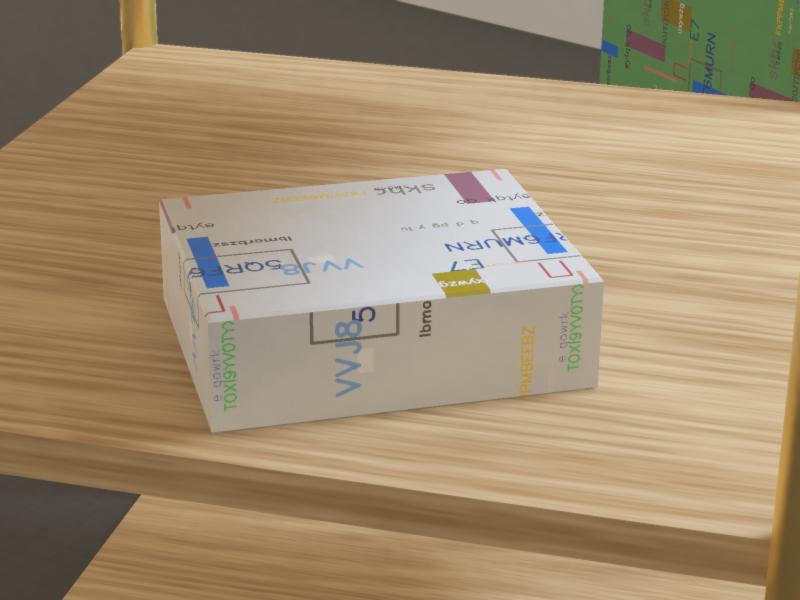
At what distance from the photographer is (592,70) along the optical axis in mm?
4083

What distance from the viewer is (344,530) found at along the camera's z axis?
2.434 feet

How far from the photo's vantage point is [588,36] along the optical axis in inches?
166.62

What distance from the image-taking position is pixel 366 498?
41.8cm

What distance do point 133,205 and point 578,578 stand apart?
0.815 ft

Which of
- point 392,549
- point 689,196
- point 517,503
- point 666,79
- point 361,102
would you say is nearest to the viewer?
point 517,503

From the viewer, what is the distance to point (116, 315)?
493mm

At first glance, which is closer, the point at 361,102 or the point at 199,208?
the point at 199,208

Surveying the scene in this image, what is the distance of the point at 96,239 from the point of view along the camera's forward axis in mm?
538

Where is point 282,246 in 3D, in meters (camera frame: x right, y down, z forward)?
(-0.029, -0.013, 0.461)

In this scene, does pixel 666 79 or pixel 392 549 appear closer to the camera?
pixel 392 549

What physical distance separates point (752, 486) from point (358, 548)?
331 millimetres

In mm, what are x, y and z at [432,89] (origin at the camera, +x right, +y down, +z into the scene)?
(11, -73, 661)

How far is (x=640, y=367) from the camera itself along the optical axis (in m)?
0.47

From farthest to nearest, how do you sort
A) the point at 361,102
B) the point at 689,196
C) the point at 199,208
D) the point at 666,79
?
the point at 666,79, the point at 361,102, the point at 689,196, the point at 199,208

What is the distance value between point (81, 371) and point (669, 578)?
0.32 metres

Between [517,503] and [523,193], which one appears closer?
[517,503]

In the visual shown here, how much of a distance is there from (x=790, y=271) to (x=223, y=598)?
0.897 ft

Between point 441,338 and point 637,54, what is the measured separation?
46.8 centimetres

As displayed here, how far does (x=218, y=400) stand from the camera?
43.2 centimetres

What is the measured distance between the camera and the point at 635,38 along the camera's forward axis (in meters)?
0.88

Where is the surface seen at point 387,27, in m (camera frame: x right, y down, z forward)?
(-0.029, -0.627, 4.356)

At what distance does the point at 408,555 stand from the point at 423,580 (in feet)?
0.06
